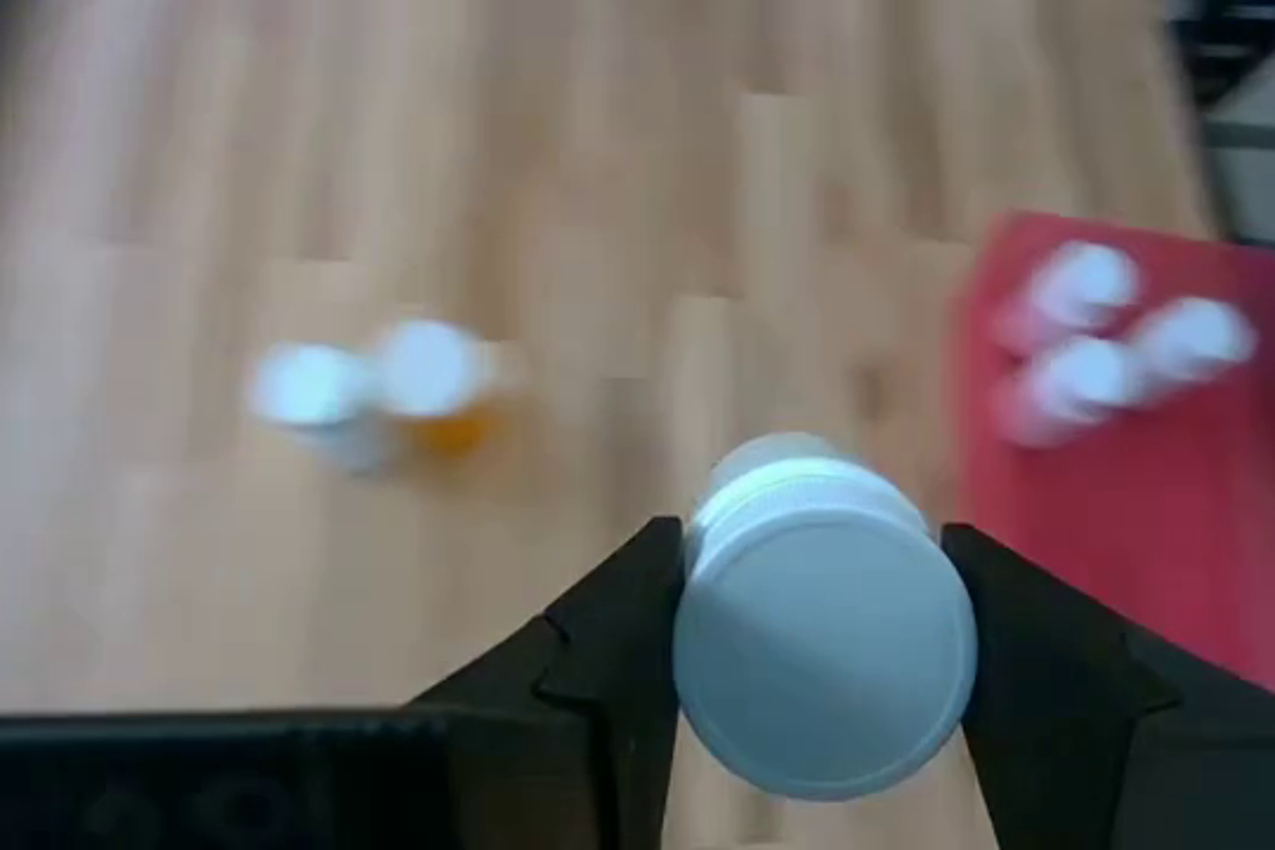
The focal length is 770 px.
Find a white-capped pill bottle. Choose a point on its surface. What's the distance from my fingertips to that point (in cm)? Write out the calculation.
Where the fingertips would meet: pixel (824, 565), depth ≈ 11.0 cm
White-capped pill bottle: pixel (822, 643), depth ≈ 8.8 cm
Forward = object depth - fingertip depth = 8.8 - 11.0 = -2.2 cm
Right of the fingertips ≈ -0.2 cm
Down from the fingertips ≈ 0.5 cm
Distance = sqrt(forward^2 + right^2 + down^2) = sqrt((-2.2)^2 + (-0.2)^2 + 0.5^2) = 2.3 cm
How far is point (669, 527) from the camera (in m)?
0.102
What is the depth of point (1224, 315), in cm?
39.6
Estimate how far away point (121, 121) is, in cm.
41.0
